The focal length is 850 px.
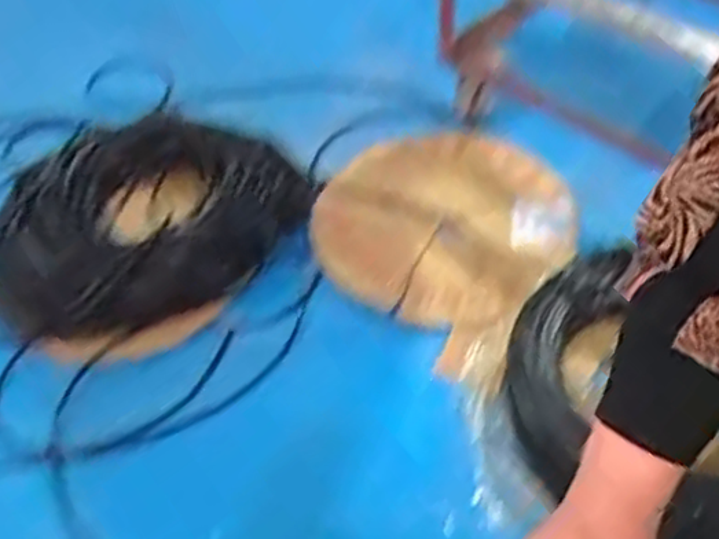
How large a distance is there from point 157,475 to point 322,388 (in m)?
0.30

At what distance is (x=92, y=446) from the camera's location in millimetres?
1273

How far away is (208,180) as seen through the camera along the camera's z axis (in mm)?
1544

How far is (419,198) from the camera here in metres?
1.62

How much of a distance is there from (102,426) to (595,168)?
102.7 centimetres

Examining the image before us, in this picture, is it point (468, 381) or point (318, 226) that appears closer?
point (468, 381)

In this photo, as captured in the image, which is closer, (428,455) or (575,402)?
(575,402)

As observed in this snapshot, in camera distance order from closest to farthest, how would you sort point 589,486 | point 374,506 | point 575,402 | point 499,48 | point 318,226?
point 589,486 → point 575,402 → point 374,506 → point 318,226 → point 499,48

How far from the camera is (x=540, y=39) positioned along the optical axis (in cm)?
179.2

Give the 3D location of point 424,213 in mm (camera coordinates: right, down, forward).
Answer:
(122, -105, 1604)

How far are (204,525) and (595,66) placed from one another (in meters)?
1.16

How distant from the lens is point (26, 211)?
1583mm

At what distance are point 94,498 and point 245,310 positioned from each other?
379 mm

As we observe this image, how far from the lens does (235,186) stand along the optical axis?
1534 millimetres

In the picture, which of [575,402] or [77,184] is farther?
[77,184]

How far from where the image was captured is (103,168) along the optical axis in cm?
161.1

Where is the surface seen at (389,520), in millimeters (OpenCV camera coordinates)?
(46, 381, 1292)

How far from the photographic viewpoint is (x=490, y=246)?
59.70 inches

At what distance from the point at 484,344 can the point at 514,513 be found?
10.99 inches

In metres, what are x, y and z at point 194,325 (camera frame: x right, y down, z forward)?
(-0.274, 0.093, 1.408)

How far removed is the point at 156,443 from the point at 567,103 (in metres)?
1.03

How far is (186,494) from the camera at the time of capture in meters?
1.24

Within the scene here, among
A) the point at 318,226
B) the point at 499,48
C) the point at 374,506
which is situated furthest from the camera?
the point at 499,48
